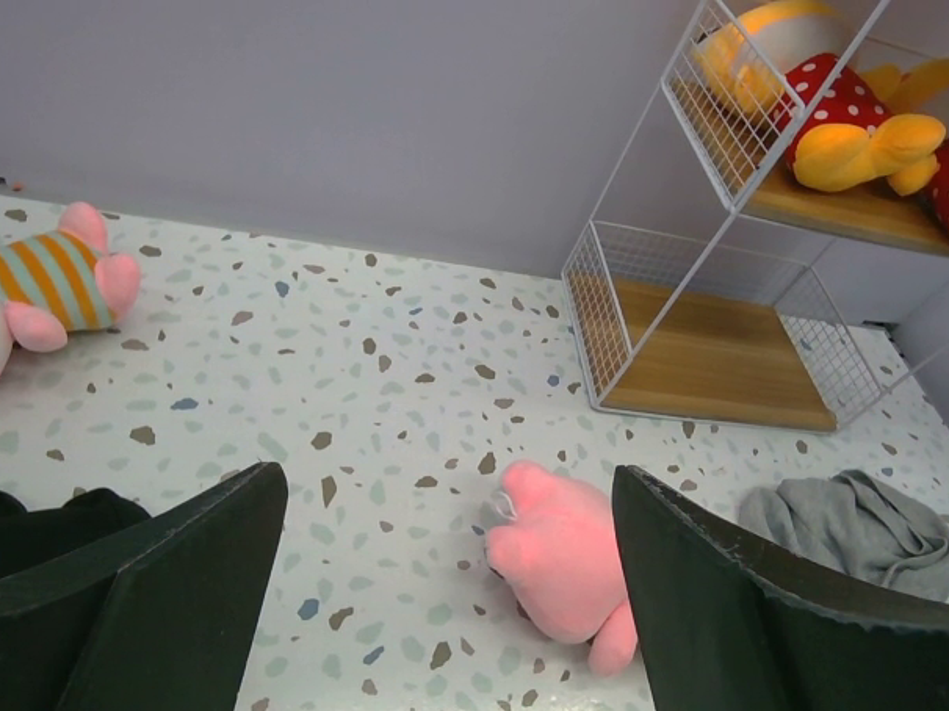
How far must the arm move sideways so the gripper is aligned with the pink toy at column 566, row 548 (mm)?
Right: 65 mm.
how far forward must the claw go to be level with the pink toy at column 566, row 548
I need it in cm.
10.6 cm.
